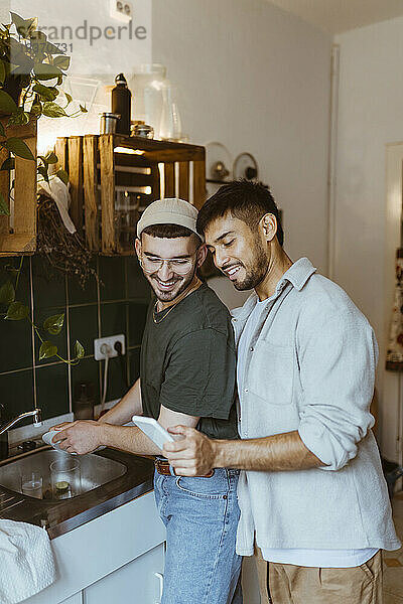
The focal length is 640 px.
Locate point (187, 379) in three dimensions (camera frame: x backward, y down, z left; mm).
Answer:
(-1590, 192, 34)

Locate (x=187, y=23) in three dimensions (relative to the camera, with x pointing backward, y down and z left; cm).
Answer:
(-275, -120, 6)

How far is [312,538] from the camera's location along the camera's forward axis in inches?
59.5

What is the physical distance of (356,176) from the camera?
12.6 ft

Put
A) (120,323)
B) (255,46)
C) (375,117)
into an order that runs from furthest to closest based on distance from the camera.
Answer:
1. (375,117)
2. (255,46)
3. (120,323)

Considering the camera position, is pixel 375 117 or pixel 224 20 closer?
pixel 224 20

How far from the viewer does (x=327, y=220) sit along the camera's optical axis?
3859 millimetres

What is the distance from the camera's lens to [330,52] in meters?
3.78

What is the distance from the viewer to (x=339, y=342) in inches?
55.9

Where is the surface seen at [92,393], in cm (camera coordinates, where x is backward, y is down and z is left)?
(-239, 34, 41)

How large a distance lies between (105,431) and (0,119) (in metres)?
0.94

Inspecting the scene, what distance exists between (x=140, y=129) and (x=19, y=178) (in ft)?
1.94

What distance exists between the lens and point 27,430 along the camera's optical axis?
7.31ft

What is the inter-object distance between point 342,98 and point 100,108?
196 cm

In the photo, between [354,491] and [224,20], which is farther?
[224,20]

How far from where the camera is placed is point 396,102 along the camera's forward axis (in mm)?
3631

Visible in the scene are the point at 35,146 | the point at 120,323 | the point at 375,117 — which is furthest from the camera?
the point at 375,117

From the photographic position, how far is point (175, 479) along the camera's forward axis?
1721 millimetres

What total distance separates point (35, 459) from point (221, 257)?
1004mm

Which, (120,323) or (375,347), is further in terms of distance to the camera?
(120,323)

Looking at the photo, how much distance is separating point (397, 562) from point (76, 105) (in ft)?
8.24

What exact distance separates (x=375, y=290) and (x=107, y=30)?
219cm

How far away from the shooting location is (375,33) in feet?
12.1
